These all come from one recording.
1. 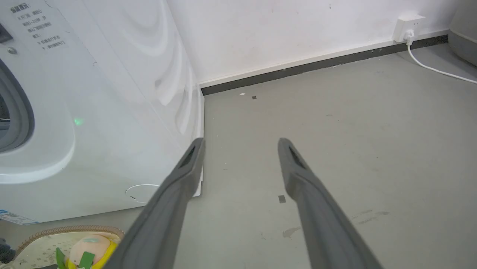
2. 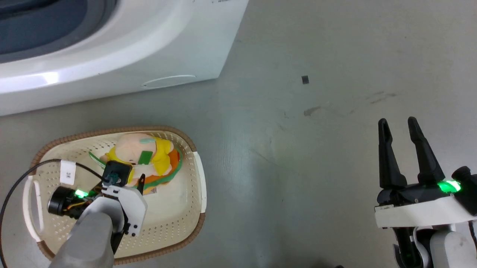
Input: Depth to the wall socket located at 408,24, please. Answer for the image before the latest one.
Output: Around 0.692 m.
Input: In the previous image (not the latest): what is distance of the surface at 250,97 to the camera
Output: Around 0.790 m.
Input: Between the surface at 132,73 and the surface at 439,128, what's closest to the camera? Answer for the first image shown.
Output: The surface at 132,73.
